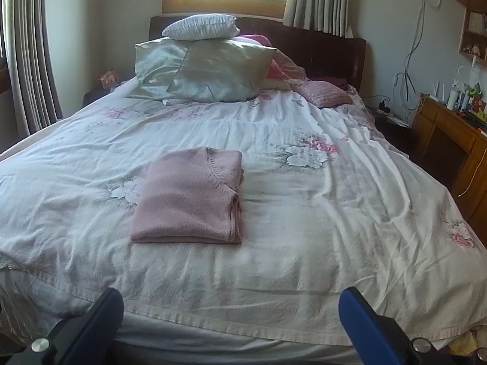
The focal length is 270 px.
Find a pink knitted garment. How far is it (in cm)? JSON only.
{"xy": [192, 203], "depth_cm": 53.6}
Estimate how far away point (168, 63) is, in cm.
120.8
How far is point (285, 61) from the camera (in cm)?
154.2
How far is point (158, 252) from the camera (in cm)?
49.2
